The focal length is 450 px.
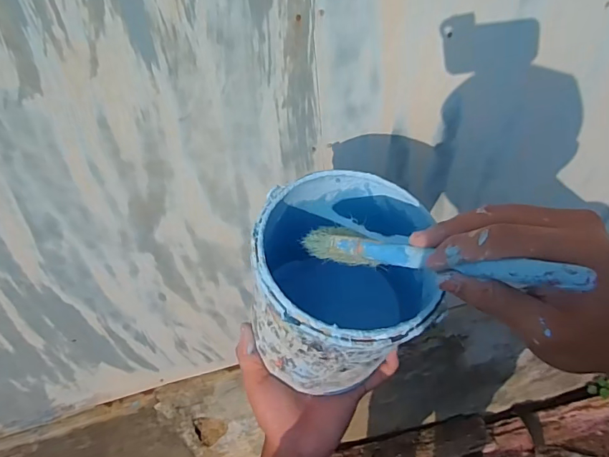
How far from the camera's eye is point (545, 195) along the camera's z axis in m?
0.74

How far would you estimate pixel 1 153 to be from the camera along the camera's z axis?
0.46 meters

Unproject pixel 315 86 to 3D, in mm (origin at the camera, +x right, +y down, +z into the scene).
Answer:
(12, -158, 500)

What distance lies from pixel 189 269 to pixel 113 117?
10.27 inches

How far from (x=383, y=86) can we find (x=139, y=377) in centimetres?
67.4

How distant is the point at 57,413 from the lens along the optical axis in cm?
84.9

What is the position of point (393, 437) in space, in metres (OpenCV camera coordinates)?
(0.268, 0.627, 1.355)

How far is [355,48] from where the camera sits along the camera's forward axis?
0.48m

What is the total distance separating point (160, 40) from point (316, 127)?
0.20 m

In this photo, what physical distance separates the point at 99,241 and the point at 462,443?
1.25 m

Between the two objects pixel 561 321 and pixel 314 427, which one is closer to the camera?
pixel 561 321

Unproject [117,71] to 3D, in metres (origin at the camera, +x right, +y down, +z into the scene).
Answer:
(-0.180, -0.151, 0.435)

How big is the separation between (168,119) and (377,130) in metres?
0.25

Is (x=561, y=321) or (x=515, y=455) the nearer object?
(x=561, y=321)

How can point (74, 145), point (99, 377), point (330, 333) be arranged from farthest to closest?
1. point (99, 377)
2. point (74, 145)
3. point (330, 333)

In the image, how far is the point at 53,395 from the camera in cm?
81.3

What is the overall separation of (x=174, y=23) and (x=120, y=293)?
409mm

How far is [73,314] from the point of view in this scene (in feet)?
2.21

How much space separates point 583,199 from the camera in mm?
782

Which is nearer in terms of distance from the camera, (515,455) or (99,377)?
(99,377)

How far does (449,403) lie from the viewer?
1.33 m

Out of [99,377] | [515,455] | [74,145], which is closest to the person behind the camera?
[74,145]

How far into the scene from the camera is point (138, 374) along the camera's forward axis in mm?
828
